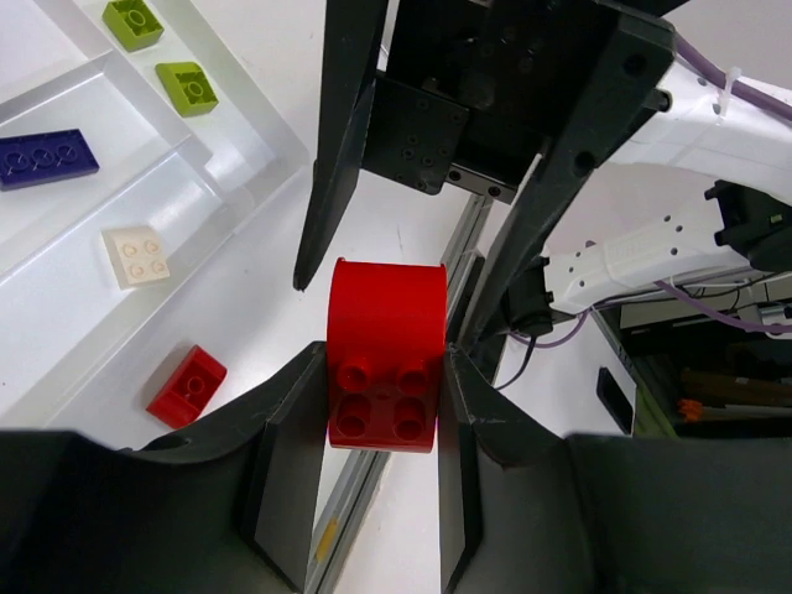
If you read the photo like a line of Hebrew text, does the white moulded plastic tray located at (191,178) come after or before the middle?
After
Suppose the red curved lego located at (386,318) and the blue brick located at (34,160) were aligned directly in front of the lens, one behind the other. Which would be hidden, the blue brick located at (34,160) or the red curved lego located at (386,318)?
The blue brick
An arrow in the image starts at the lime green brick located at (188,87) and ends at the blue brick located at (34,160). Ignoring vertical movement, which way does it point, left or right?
Left
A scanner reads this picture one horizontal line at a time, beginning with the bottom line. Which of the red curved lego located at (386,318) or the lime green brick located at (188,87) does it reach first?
The red curved lego
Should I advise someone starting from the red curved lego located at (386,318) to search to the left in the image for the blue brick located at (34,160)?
Yes
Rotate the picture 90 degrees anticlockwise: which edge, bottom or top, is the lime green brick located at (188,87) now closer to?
Bottom
